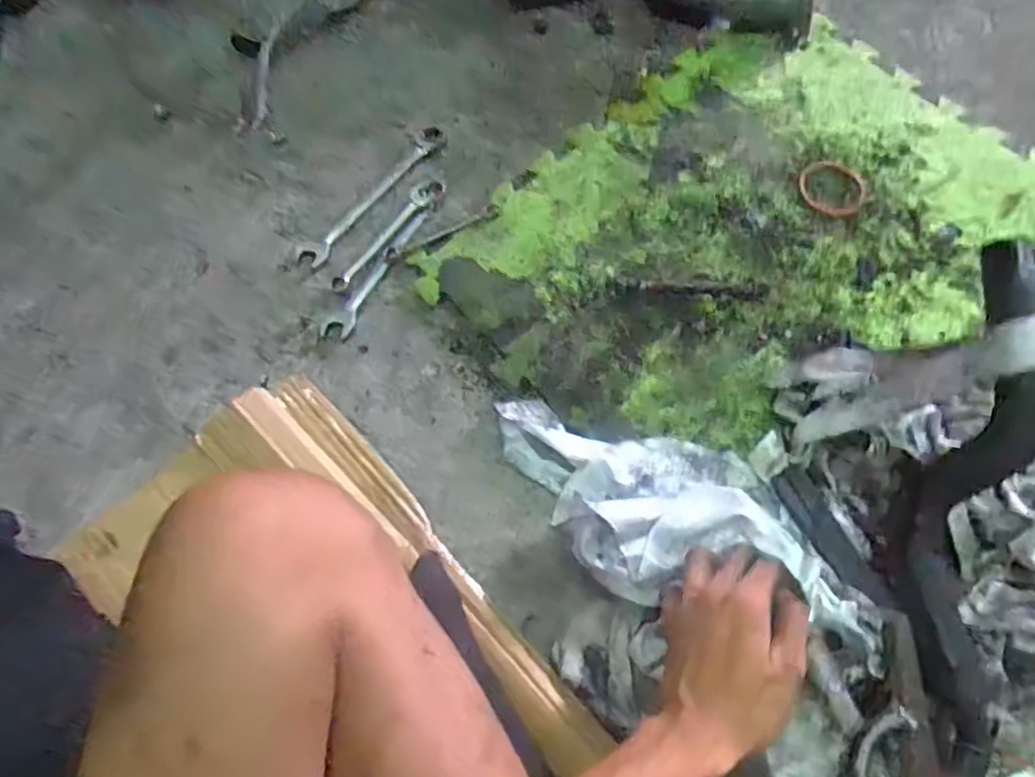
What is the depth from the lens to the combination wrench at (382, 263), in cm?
65.1
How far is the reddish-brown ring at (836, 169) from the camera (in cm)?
66.9
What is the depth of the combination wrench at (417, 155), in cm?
67.7
